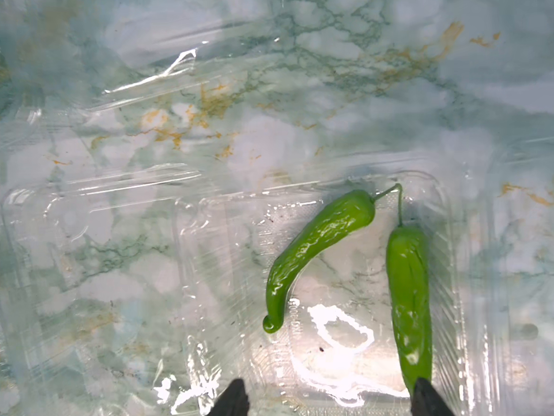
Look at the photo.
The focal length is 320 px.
In the left-right direction, the pepper at 405,256 is displaced from the claw by 1.7 inches right.
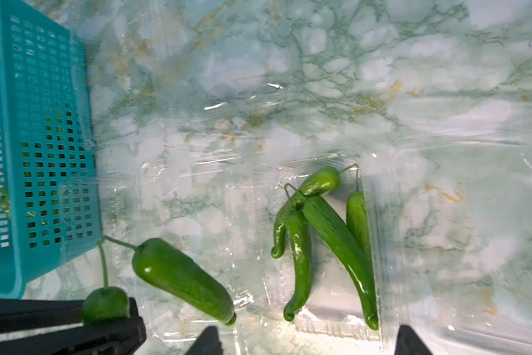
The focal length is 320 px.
In the left-right direction, the teal basket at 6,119 is displaced from the claw by 12.4 inches left.
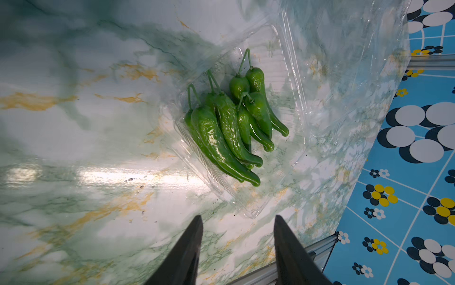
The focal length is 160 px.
In the left-right direction, the pepper at 255,74 is displaced from the claw by 1.0 inches right.
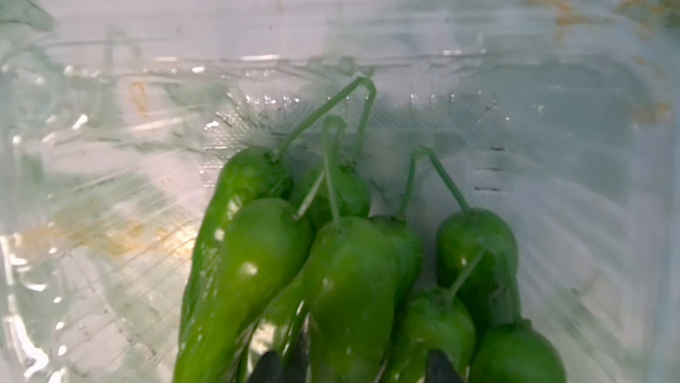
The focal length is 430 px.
In the left-right direction, the small green pepper at 438,327 is displaced from the claw by 1.0 inches right.
